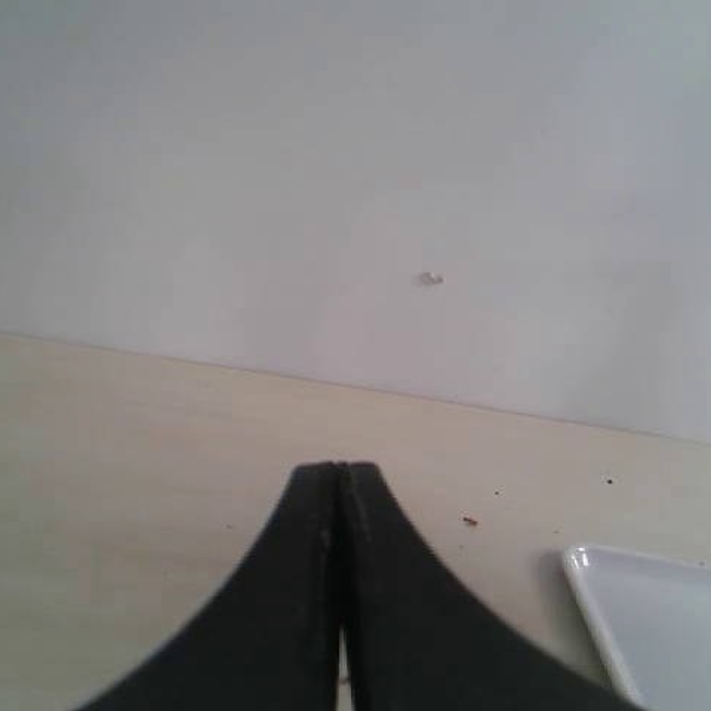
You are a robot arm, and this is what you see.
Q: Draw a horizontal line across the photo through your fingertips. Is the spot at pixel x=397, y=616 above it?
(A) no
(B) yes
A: (A)
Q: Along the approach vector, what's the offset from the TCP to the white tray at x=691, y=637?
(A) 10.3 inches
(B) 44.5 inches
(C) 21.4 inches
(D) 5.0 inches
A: (A)
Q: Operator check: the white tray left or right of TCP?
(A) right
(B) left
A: (A)
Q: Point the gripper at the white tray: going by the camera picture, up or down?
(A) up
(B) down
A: (B)
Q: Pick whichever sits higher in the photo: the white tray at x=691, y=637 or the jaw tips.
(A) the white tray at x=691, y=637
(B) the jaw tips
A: (B)
